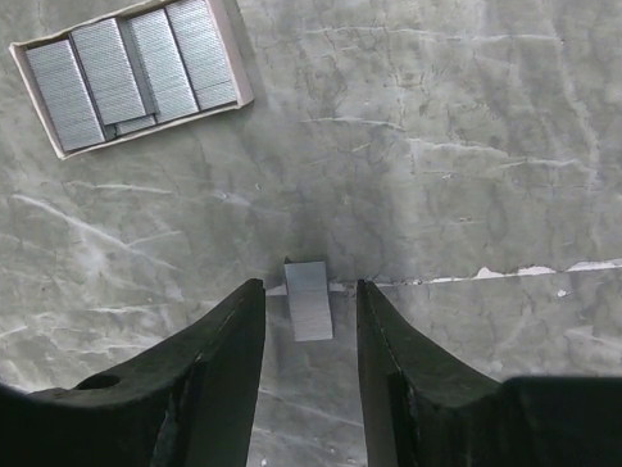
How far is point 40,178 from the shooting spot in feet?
0.502

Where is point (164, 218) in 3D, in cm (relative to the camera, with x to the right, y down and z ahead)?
(-4.4, -0.4, 15.4)

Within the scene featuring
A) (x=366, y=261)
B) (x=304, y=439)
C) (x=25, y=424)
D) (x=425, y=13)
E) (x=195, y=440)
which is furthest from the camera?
(x=304, y=439)

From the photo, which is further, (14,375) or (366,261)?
(14,375)

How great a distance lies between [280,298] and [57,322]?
0.077 metres

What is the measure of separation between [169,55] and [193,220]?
0.048 metres

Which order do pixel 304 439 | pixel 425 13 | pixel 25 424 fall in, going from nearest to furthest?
1. pixel 25 424
2. pixel 425 13
3. pixel 304 439

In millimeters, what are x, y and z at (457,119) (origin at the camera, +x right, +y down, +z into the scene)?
(40, -31, 135)

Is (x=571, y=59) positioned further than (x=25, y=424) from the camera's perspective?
Yes

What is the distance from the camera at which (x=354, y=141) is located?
140mm

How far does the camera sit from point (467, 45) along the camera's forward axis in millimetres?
128

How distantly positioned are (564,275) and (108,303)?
144 mm

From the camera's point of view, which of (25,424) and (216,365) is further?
(216,365)

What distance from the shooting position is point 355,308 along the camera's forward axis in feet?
0.522

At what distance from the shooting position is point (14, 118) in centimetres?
14.7

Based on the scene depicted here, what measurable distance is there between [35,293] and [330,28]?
0.414 feet

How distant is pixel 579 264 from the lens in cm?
14.7

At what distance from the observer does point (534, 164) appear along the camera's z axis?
13.8 cm

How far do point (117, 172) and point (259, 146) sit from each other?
0.044 metres

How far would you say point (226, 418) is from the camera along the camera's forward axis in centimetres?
10.0

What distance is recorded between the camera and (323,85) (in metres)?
0.135

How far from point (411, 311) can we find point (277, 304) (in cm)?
4.2

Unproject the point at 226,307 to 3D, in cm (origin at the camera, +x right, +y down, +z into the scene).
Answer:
(-2.0, 1.7, 12.0)
